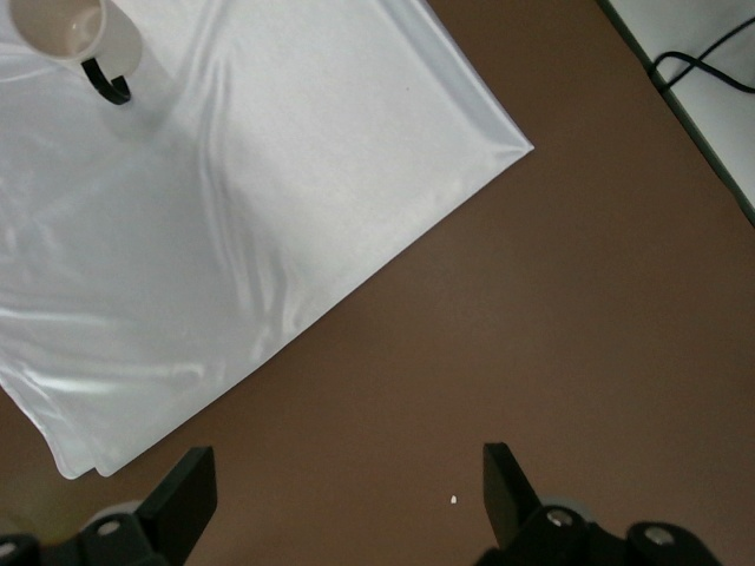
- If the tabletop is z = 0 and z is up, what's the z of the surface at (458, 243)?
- 0.0 centimetres
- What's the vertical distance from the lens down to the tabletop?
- 56.7 centimetres
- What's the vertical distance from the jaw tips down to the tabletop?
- 40.9 centimetres
